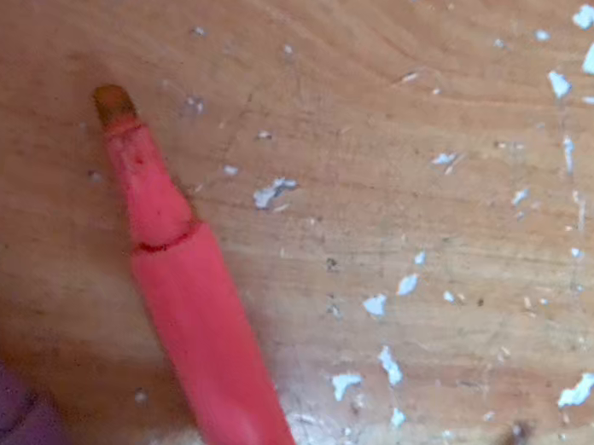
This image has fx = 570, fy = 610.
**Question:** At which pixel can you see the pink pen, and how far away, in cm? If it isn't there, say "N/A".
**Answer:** (212,345), 10 cm

